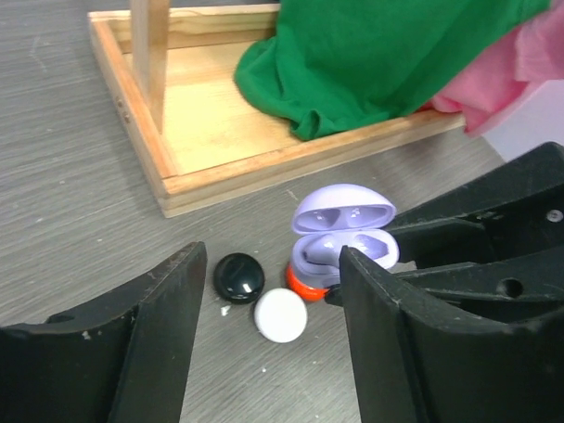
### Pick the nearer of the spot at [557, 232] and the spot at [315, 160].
the spot at [557, 232]

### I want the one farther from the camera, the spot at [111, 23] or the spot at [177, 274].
the spot at [111, 23]

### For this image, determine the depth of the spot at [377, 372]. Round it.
about 4 inches

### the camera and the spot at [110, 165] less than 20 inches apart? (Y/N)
Y

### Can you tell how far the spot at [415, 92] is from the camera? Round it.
about 17 inches

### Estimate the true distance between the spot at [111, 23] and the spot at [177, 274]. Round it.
about 15 inches

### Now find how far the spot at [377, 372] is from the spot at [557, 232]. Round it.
about 5 inches

